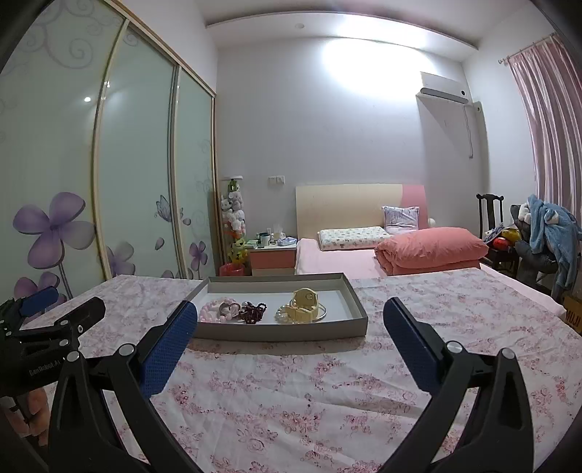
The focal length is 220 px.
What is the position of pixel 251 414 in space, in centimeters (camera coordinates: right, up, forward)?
(-4.1, -18.8, 17.9)

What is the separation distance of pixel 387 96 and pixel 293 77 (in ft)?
3.694

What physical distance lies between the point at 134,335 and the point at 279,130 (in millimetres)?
2376

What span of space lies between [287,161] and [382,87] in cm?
150.2

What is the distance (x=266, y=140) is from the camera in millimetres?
2292

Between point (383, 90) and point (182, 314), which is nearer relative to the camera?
point (182, 314)

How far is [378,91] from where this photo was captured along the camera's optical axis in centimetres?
209.3

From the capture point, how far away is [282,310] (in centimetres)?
40.0

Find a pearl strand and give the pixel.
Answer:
(283, 313)

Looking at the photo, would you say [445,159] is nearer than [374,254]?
No

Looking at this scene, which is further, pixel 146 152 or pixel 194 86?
pixel 194 86

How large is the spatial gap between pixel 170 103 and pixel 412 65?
287.8cm

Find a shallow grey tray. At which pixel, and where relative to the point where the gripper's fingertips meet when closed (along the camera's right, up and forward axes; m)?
(279, 332), offset (-0.018, -0.104, 0.179)

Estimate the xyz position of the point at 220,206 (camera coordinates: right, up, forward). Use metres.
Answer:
(-0.726, 0.308, 2.252)

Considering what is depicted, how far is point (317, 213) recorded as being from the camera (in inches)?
90.84

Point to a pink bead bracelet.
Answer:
(212, 310)

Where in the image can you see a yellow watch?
[303, 306]

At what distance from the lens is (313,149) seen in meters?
2.277

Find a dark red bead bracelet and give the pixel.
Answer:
[252,312]

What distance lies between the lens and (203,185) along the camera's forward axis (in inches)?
82.07

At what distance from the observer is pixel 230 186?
7.290 ft

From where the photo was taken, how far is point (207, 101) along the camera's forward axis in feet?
6.768
